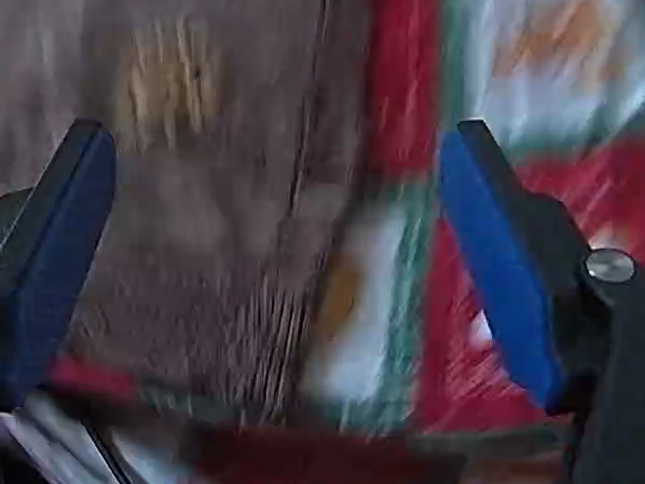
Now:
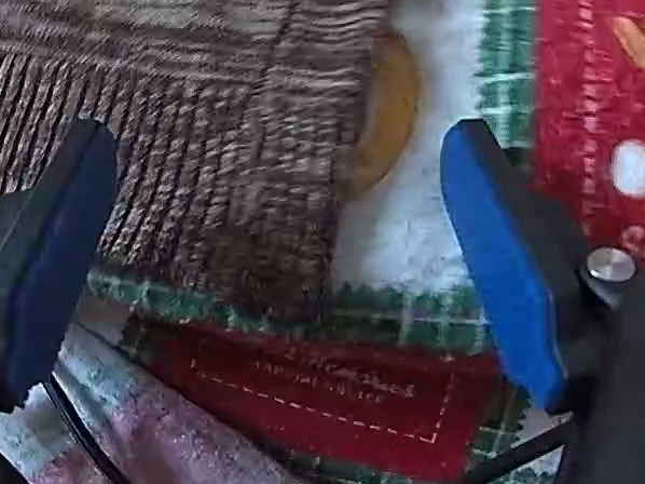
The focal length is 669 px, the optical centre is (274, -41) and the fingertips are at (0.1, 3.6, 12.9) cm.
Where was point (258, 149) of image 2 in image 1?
[258, 316]
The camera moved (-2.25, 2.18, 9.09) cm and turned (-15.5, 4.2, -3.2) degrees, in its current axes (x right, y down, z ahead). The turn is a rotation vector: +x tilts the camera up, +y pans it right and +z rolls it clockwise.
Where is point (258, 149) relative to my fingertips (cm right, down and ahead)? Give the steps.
Match in image 1: (258, 316)
Lens distortion: large, but it mostly cancels out here
With the camera's turn undone = (258, 316) rotated by (15.5, -4.2, 3.2) degrees = (199, 107)
Parallax in x = 199 - 258 = -59 px
Pixels from centre = 199 - 274 = -75 px
Depth = (focal length * move right - pixels from centre * move ahead) / parallax = (669 * (-2.25) - (-75) * 9.09) / (-59) = (-1505.25 - (-681.75)) / (-59) = -823.5 / (-59) = 14.0 cm
Right of the camera = (x - centre x) * depth / focal length = (258 - 274) * 14.0 / 669 = -0.3 cm
Down from the camera = (y - centre y) * depth / focal length = (149 - (-41)) * 14.0 / 669 = 4.0 cm
Offset = (right, down, depth) - fingertips = (-0.3, 4.0, 14.0) - (0.1, 3.6, 12.9) = (-0.4, 0.4, 1.1) cm
Between the fingers? maybe
